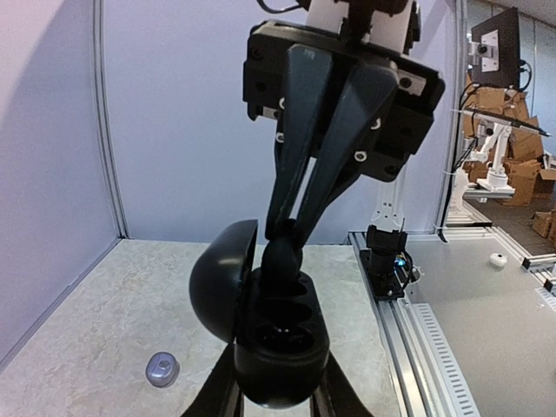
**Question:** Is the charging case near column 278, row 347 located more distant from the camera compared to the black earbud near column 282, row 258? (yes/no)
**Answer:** no

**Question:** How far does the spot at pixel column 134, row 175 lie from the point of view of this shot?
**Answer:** 84.3 cm

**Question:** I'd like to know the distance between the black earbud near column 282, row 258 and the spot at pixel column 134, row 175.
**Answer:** 87.6 cm

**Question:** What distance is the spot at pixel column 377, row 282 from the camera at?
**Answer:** 61.9 cm

